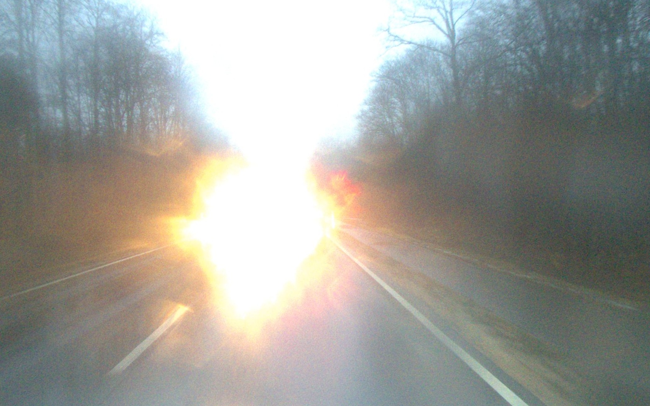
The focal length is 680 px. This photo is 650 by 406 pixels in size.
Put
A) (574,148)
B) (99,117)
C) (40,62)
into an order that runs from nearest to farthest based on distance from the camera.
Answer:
(574,148)
(40,62)
(99,117)

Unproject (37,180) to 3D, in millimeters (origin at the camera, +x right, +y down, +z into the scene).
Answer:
(-15466, -1141, 35969)

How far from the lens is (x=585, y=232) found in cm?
2560

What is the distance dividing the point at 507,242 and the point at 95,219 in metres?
25.7

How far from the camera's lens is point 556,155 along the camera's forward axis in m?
25.7

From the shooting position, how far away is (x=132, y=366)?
6.41 metres

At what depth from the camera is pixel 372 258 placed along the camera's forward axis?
2020cm

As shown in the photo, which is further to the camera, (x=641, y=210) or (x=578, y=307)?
(x=641, y=210)

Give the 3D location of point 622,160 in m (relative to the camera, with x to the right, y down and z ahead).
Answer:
(8.51, -1.18, 19.53)

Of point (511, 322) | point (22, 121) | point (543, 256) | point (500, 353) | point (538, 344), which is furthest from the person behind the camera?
point (22, 121)

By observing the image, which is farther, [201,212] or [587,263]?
[201,212]

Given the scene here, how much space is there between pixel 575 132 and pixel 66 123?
1172 inches

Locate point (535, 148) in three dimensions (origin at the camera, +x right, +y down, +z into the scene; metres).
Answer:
(8.07, -1.98, 26.06)

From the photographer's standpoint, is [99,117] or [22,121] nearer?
[22,121]

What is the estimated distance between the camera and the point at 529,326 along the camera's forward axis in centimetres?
918

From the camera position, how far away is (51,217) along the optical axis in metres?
42.0

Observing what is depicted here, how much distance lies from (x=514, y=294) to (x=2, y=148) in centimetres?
1895

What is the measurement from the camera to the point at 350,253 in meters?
21.3

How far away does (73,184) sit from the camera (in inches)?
1612

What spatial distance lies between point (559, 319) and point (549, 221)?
18290 mm

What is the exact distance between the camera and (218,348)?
6978 millimetres

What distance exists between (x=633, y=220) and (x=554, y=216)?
9.02 metres

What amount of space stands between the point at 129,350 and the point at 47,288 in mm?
7463
